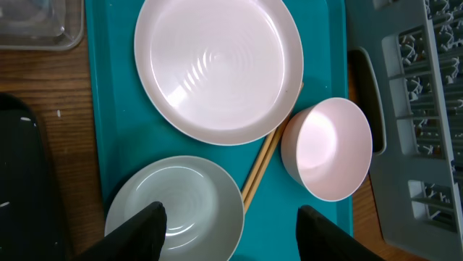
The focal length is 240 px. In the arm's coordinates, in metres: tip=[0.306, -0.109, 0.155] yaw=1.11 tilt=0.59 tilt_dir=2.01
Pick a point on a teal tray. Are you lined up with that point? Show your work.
Teal tray: at (139, 140)
Going straight down, the gripper lands at: (175, 165)
Gap right in the image ≈ -0.031 m
Gap up in the image ≈ 0.022 m
Image right, in the arm's axes = (cos(yaw), sin(yaw)) = (cos(1.11), sin(1.11)) = (0.445, 0.896)
Image up, in the arm's axes = (-sin(yaw), cos(yaw)) = (-0.896, 0.445)
Move = gap right · image right + gap up · image up = -0.031 · (0.445, 0.896) + 0.022 · (-0.896, 0.445) = (-0.034, -0.018) m
Goal = tip + move = (0.306, -0.109) + (-0.034, -0.018) = (0.272, -0.127) m
Length of the move = √((-0.034)² + (-0.018)²) = 0.038 m
Lined up (within 0.02 m)? 0.038 ≥ 0.02, so no
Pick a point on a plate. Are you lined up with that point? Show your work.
Plate: at (219, 59)
Going straight down, the gripper lands at: (175, 165)
Gap right in the image ≈ 0.049 m
Gap up in the image ≈ 0.110 m
Image right, in the arm's axes = (cos(yaw), sin(yaw)) = (cos(1.11), sin(1.11)) = (0.445, 0.896)
Image up, in the arm's axes = (-sin(yaw), cos(yaw)) = (-0.896, 0.445)
Move = gap right · image right + gap up · image up = 0.049 · (0.445, 0.896) + 0.110 · (-0.896, 0.445) = (-0.077, 0.093) m
Goal = tip + move = (0.306, -0.109) + (-0.077, 0.093) = (0.229, -0.016) m
Length of the move = √((-0.077)² + 0.093²) = 0.121 m
Lined up (within 0.02 m)? 0.121 ≥ 0.02, so no
